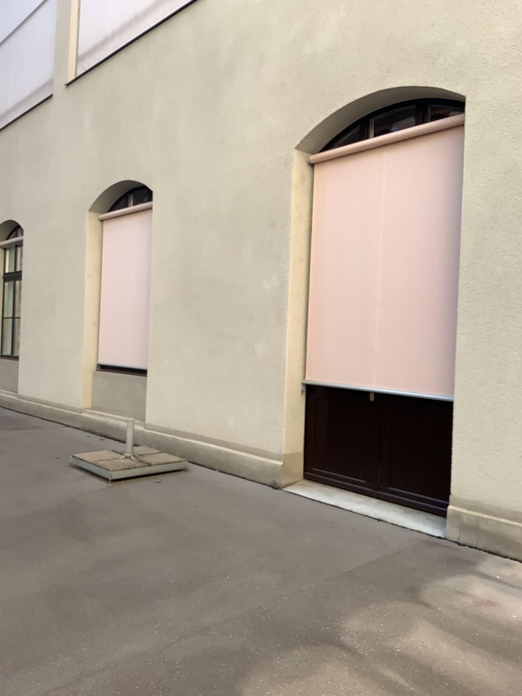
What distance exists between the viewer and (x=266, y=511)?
4.61 meters

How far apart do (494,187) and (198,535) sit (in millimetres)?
3111

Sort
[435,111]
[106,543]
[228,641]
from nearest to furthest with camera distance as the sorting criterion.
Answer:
[228,641] → [106,543] → [435,111]

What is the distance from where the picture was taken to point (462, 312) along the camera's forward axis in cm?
409

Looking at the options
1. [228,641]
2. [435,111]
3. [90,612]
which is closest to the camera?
[228,641]

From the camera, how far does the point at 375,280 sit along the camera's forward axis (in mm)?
4945

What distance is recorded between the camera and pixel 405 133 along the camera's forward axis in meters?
4.75

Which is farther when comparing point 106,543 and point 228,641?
point 106,543

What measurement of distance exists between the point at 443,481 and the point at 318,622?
2.34 m

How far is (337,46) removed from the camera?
4969 millimetres

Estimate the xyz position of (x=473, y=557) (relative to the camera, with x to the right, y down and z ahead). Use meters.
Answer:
(1.37, 1.37, 3.79)

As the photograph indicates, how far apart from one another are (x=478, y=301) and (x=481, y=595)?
1.88 m

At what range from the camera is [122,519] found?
4254 mm

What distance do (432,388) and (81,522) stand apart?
278cm

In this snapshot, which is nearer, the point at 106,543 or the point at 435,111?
the point at 106,543

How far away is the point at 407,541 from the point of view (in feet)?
13.3

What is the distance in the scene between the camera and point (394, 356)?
15.8ft

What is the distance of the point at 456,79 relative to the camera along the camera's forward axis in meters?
4.20

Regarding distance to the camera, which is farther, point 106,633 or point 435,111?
point 435,111

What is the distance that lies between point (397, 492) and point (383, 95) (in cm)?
322

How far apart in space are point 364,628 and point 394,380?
7.56 feet

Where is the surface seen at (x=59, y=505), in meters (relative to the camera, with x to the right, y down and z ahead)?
(-1.56, 1.23, 4.50)

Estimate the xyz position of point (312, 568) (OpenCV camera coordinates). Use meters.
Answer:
(0.30, 1.34, 3.51)
